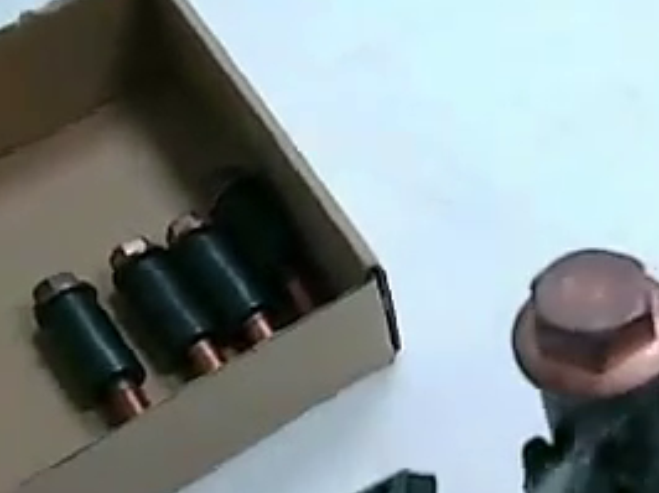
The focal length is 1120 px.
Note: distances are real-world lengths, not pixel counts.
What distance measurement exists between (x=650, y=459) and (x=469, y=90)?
0.30 metres

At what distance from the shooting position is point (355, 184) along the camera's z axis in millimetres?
420

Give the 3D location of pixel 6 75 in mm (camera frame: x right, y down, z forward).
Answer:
(-109, -58, 414)

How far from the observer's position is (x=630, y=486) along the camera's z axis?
13.8 centimetres

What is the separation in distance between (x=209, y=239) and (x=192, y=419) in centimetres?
7.9

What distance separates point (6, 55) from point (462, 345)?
18.4 cm

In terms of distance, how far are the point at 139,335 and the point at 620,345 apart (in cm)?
28.3

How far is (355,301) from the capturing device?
13.25 inches

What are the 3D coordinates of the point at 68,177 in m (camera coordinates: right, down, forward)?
(-0.096, -0.025, 0.440)

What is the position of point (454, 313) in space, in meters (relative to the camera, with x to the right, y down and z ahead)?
(0.042, 0.023, 0.381)

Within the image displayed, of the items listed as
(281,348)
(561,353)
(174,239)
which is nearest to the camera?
(561,353)

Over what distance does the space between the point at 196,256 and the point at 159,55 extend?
92mm

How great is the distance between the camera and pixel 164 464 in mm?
340

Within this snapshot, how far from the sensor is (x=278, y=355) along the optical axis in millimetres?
330

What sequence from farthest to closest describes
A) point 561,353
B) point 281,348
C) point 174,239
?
point 174,239 → point 281,348 → point 561,353

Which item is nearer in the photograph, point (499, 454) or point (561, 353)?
point (561, 353)

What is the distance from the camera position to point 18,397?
39.1 cm

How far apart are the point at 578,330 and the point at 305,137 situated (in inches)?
12.27

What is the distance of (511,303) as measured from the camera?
379 millimetres

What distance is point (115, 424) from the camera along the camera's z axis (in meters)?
0.38

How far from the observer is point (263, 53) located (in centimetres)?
46.5

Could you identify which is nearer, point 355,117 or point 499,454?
point 499,454
